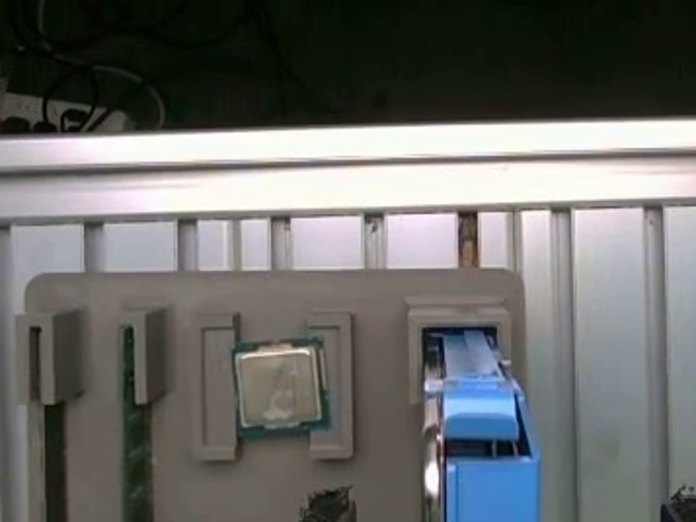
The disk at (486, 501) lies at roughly 17.1 centimeters from the camera.
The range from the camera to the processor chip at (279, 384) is 31.6 centimeters.
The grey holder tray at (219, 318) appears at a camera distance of 32.1 centimeters.
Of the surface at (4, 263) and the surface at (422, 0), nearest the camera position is the surface at (4, 263).
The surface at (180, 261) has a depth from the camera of 33.9 centimeters.
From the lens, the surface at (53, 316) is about 31.7 centimeters away.
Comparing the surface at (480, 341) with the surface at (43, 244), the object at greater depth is the surface at (43, 244).
